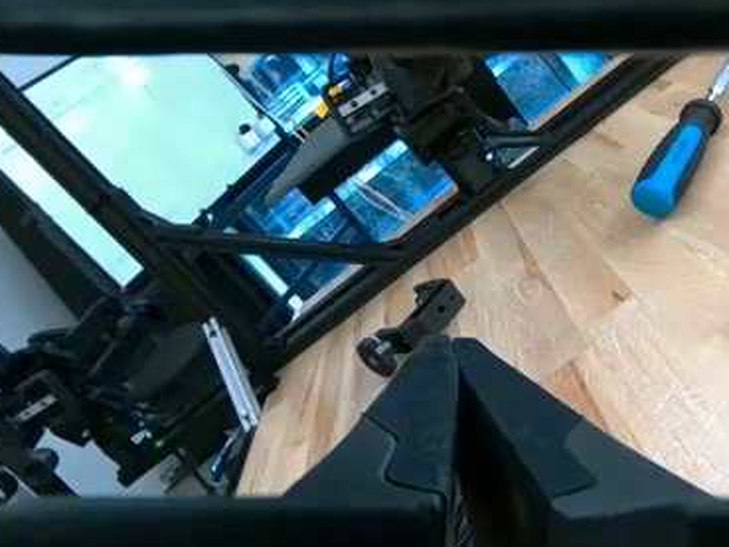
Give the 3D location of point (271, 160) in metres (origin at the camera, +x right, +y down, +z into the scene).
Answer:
(-0.482, -0.591, 3.353)

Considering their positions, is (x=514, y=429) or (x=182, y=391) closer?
(x=514, y=429)

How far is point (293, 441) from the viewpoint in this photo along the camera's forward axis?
62.7cm

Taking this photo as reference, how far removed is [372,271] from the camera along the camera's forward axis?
817 millimetres

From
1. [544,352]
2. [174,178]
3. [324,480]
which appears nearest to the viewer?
[324,480]

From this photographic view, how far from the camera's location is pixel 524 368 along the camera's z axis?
44.2cm

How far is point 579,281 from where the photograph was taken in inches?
18.75

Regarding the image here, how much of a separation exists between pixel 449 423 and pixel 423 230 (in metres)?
0.719

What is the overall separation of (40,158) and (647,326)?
669 millimetres

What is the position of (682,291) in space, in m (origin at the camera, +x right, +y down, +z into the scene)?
(0.195, 0.011, 0.382)

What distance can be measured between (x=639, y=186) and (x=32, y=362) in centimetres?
71.0

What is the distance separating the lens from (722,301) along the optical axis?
0.350 m

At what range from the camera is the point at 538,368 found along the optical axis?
1.411ft

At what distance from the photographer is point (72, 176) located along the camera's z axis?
74.5 cm

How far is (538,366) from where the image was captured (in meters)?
0.432

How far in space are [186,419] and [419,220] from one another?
0.421m

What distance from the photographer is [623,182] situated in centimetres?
54.5

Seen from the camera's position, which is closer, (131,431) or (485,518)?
(485,518)

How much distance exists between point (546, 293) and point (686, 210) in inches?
4.68

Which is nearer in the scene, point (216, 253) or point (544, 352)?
point (544, 352)

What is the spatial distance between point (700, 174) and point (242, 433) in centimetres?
54.4

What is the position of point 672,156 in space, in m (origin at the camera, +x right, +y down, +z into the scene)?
(0.227, -0.086, 0.456)

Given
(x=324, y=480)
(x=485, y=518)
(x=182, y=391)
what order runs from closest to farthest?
(x=324, y=480) < (x=485, y=518) < (x=182, y=391)
